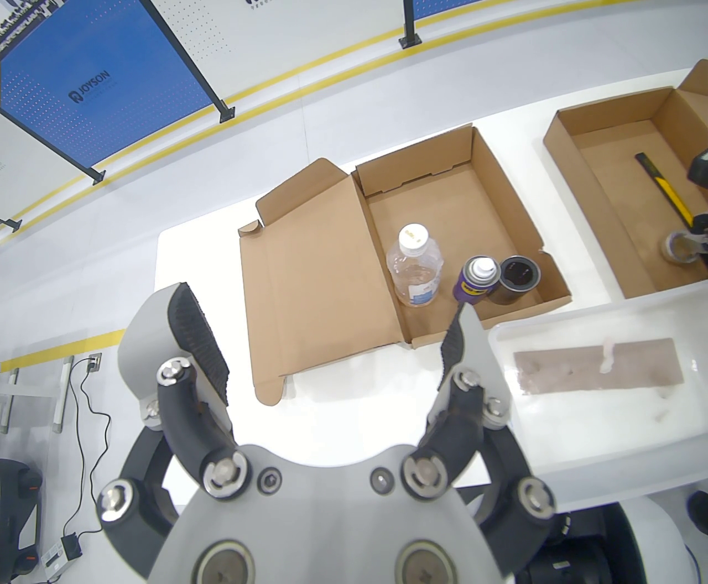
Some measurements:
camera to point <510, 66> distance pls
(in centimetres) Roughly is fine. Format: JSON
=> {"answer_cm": 148}
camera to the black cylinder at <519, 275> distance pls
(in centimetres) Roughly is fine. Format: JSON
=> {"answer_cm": 35}
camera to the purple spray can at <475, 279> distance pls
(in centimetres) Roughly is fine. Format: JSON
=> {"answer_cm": 32}
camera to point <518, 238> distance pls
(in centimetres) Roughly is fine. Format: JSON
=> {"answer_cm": 40}
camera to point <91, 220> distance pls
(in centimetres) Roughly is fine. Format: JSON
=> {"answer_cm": 219}
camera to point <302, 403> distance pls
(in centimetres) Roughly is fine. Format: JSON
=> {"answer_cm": 44}
